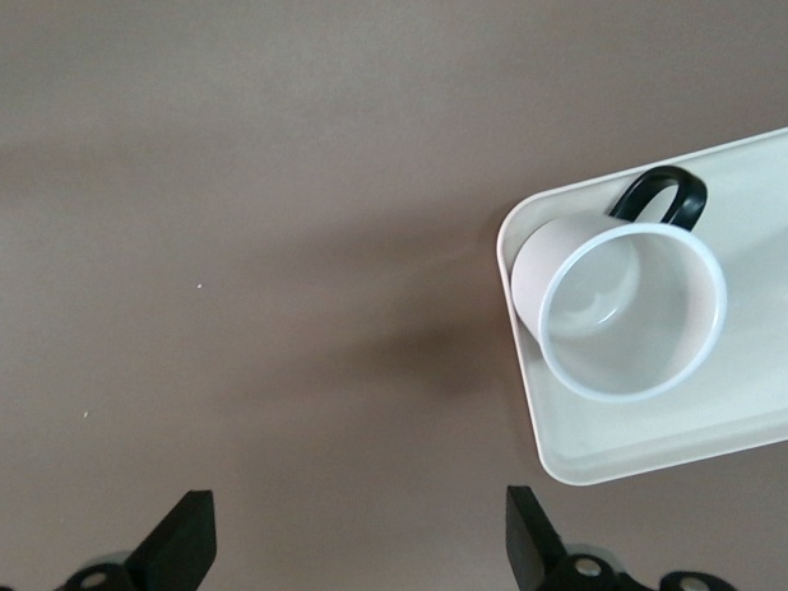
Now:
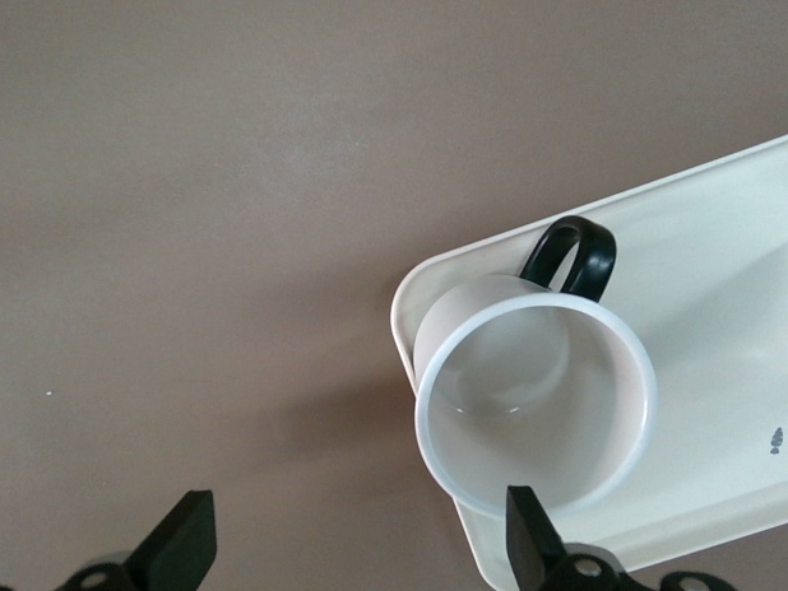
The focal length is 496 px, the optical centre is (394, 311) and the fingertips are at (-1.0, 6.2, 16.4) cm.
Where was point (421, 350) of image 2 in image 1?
[528, 269]
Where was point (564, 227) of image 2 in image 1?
[658, 174]
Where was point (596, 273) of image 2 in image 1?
[689, 212]
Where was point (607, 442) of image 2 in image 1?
[677, 349]
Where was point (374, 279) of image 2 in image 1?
[484, 208]
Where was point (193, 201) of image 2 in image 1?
[339, 129]
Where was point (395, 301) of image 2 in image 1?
[503, 227]
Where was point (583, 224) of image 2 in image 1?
[680, 172]
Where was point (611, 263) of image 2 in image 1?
[702, 204]
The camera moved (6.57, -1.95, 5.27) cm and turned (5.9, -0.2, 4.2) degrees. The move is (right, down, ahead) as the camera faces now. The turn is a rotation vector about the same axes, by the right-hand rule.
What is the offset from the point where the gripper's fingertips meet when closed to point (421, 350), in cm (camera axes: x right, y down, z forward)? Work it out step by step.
Match in image 1: (528, 269)
Lens distortion: small
With the camera's turn undone = (528, 269) rotated by (-5.9, 0.2, -4.2) degrees = (528, 310)
Shift in x = 528 - 421 = 107 px
Pixels from centre = 528 - 394 = 134 px
Depth = (focal length * move right - pixels from centre * move ahead) / shift = (496 * 6.57 - 134 * 5.27) / 107 = (3258.72 - 706.18) / 107 = 2552.54 / 107 = 23.9 cm
Right of the camera = (x - centre x) * depth / focal length = (421 - 394) * 23.9 / 496 = 1.3 cm
Down from the camera = (y - centre y) * depth / focal length = (350 - 311) * 23.9 / 496 = 1.9 cm
From the fingertips = (right, down, depth) - fingertips = (1.3, 1.9, 23.9) - (-1.0, 6.2, 16.4) = (2.3, -4.3, 7.5) cm
Would the fingertips close on that exact spot? no
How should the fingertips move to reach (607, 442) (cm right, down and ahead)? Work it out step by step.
Match in image 1: (677, 349)
Lens distortion: small
With the camera's turn undone = (677, 349) rotated by (-5.9, 0.2, -4.2) degrees = (686, 380)
Shift in x = 686 - 607 = 79 px
Pixels from centre = 686 - 394 = 292 px
Depth = (focal length * move right - pixels from centre * move ahead) / shift = (496 * 6.57 - 292 * 5.27) / 79 = (3258.72 - 1538.84) / 79 = 1719.88 / 79 = 21.8 cm
Right of the camera = (x - centre x) * depth / focal length = (607 - 394) * 21.8 / 496 = 9.4 cm
Down from the camera = (y - centre y) * depth / focal length = (442 - 311) * 21.8 / 496 = 5.8 cm
From the fingertips = (right, down, depth) - fingertips = (9.4, 5.8, 21.8) - (-1.0, 6.2, 16.4) = (10.4, -0.4, 5.4) cm
Would the fingertips close on that exact spot? no
